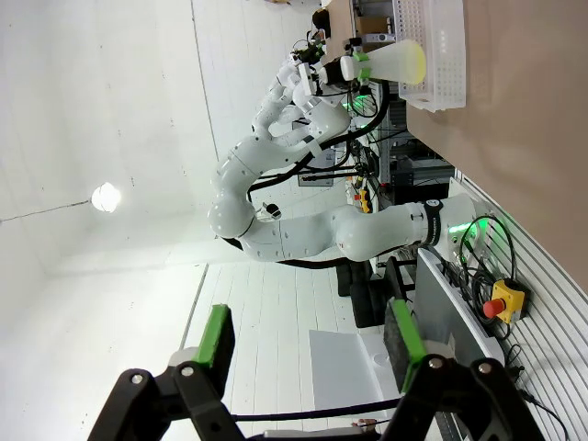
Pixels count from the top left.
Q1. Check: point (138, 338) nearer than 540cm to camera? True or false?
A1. True

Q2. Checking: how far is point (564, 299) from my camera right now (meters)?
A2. Approx. 0.467m

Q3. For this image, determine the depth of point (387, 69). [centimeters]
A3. Approx. 62.2cm

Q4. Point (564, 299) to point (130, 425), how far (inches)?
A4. Approx. 27.0in

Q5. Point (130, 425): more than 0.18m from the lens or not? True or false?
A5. False

